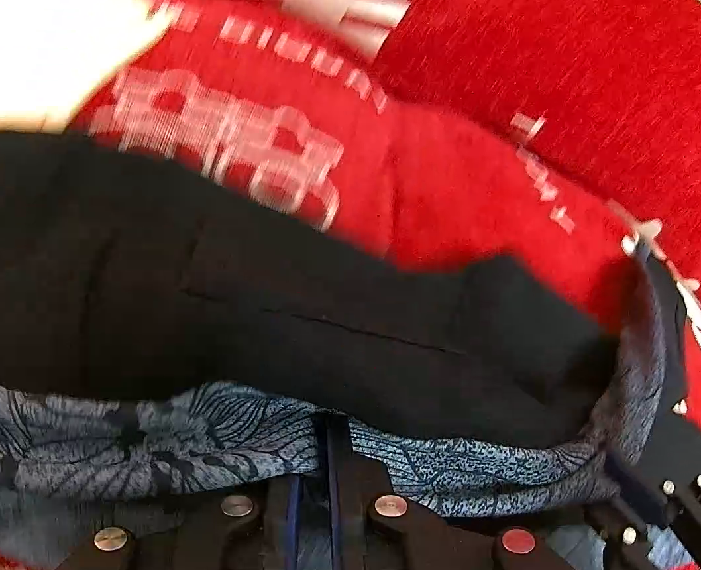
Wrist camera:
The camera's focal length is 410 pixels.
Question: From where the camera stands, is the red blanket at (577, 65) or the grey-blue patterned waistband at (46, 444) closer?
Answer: The grey-blue patterned waistband.

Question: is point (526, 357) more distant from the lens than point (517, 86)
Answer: No.

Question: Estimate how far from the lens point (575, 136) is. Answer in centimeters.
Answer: About 39.5 centimeters.

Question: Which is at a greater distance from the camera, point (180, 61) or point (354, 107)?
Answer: Point (354, 107).

